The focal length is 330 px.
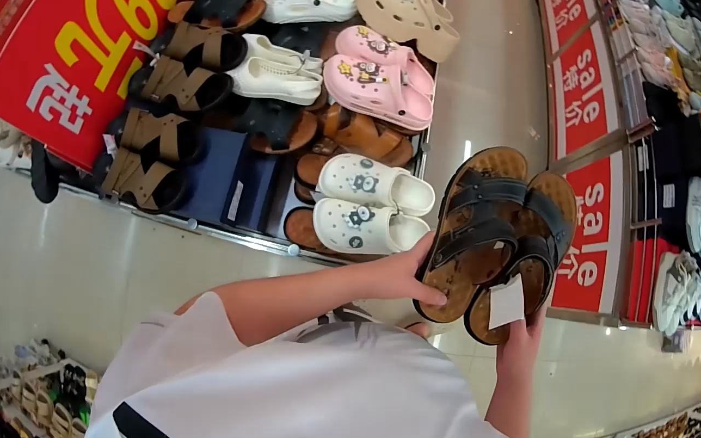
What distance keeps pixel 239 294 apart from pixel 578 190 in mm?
1513

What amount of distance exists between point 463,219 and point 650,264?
3.167 feet

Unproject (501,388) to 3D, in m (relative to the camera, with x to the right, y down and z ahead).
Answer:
(0.226, 0.258, 0.419)

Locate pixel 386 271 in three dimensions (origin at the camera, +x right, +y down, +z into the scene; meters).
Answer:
(0.048, 0.069, 0.436)

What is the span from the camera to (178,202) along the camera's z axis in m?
0.572

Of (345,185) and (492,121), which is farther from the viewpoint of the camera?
(492,121)

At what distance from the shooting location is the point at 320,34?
2.530 ft

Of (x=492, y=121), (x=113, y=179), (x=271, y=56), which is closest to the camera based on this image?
(x=113, y=179)

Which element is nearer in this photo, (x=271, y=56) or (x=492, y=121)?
(x=271, y=56)

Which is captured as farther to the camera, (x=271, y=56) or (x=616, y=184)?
(x=616, y=184)

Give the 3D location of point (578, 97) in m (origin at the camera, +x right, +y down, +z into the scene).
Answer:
(1.198, -0.641, 1.373)

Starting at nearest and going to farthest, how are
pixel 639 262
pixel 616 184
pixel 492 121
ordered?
1. pixel 639 262
2. pixel 616 184
3. pixel 492 121

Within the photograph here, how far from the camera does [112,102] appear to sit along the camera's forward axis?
1.856 feet

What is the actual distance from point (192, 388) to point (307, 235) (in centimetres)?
56.7

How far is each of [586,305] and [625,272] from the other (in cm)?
21.3

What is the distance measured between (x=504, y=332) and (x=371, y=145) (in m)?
0.488

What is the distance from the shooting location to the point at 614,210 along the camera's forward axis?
1028 mm

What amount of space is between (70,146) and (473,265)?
775 mm

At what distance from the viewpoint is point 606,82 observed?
1.133m

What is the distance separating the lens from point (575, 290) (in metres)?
1.165

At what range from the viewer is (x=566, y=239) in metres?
0.407

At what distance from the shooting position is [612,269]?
97.4cm

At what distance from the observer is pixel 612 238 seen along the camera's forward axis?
3.338 feet
